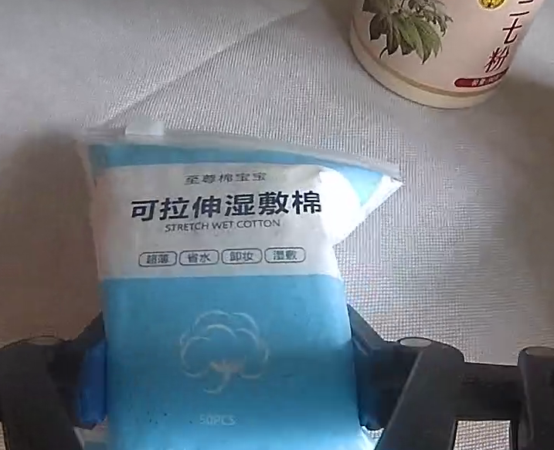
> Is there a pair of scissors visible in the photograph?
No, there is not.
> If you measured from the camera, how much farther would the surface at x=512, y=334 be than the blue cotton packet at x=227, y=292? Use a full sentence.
With the blue cotton packet at x=227, y=292 set to zero depth, the surface at x=512, y=334 sits at 2.6 inches.
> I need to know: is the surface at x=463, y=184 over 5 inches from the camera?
yes
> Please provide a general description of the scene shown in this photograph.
A blue and white plastic packet labelled "STRETCH WET COTTON" is positioned between the dark jaws of a gripper. Behind it, towards the upper right, the lower part of a pale container decorated with green leaves and Chinese characters is visible. Both items are on a light, textured fabric surface.
